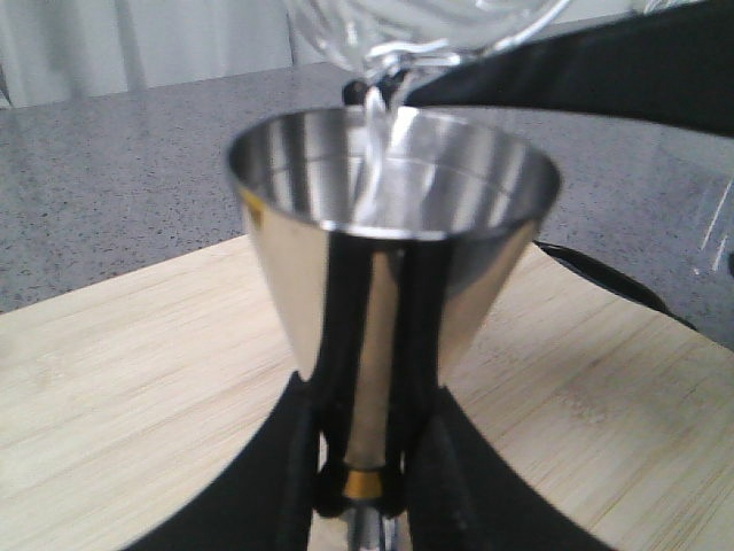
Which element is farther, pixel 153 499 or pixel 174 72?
pixel 174 72

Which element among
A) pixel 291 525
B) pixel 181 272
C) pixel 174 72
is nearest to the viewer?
pixel 291 525

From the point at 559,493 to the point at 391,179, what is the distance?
5.76 inches

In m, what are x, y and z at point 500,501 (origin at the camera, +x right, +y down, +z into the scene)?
(0.016, 0.031, 0.070)

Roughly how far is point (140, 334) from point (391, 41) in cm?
19.5

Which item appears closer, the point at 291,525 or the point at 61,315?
the point at 291,525

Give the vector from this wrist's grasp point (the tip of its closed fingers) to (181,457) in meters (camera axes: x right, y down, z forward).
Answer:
(-0.064, 0.038, 0.082)

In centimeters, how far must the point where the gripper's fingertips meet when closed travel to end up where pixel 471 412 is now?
11.6

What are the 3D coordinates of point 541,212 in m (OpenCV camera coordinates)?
(0.025, -0.006, 0.081)

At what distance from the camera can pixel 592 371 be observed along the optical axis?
24.2 cm

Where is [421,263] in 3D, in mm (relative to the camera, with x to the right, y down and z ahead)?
(6, 1, 66)

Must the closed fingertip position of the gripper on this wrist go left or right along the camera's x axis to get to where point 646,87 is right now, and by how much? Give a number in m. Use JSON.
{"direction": "right", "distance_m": 0.044}

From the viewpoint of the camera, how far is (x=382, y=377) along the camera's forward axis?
80 mm

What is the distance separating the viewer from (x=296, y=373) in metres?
0.104

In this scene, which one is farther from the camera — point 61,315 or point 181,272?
point 181,272

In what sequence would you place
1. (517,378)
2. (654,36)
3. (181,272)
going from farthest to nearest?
(181,272)
(517,378)
(654,36)

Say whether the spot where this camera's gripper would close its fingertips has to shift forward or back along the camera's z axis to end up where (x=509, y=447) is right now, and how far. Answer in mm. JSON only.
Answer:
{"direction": "forward", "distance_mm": 93}

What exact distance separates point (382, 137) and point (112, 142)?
414mm

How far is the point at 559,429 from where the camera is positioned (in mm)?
217

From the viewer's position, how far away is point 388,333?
7.4cm

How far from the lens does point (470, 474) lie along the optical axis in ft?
0.246

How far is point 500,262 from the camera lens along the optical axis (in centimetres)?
7.2

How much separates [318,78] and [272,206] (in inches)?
23.27

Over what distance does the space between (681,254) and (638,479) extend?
203mm

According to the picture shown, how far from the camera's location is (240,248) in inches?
12.04

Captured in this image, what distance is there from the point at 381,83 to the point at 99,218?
31.0cm

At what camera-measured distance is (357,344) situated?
76 millimetres
